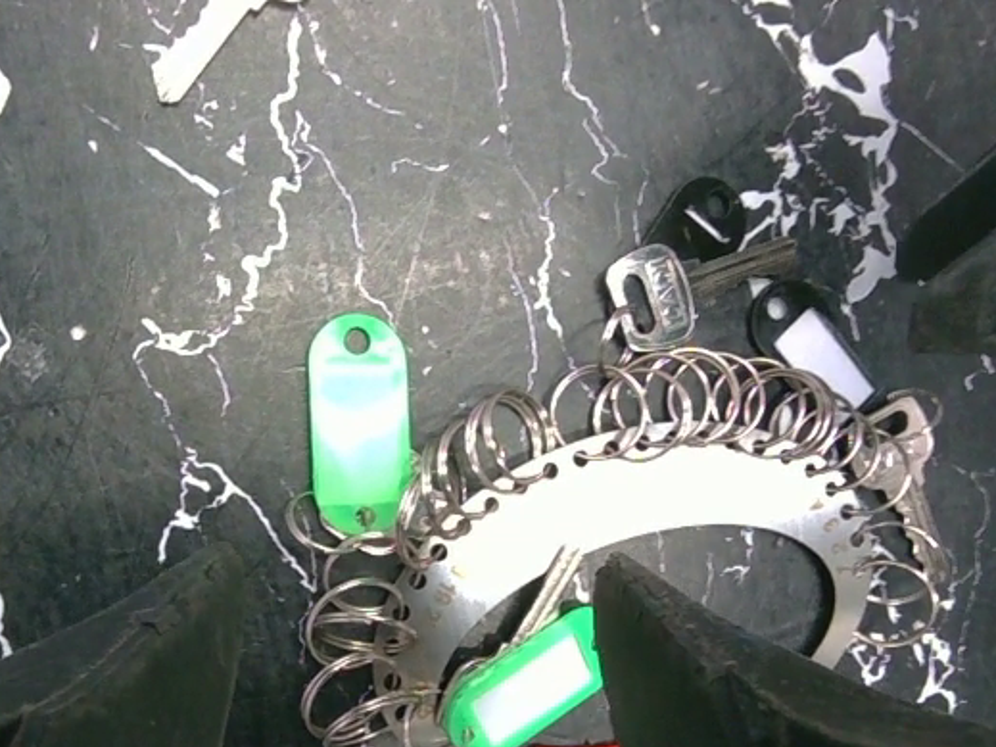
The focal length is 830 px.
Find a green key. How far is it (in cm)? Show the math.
Location: (513, 696)
Endpoints: (507, 650), (550, 725)
Size in pixels = sqrt((550 - 507)^2 + (725 - 650)^2) = 86 px
True size: about 2.1 cm
Distance = focal length * true size / size in pixels = 830 * 2.1 / 86 = 20.3 cm
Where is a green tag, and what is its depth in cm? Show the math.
Location: (355, 354)
Endpoints: (355, 313), (363, 530)
Size in pixels = sqrt((363 - 355)^2 + (530 - 313)^2) = 217 px
True size: about 4.8 cm
Distance = focal length * true size / size in pixels = 830 * 4.8 / 217 = 18.4 cm
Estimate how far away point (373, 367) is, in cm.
18.5
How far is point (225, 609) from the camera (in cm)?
13.4
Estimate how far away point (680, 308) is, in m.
0.202
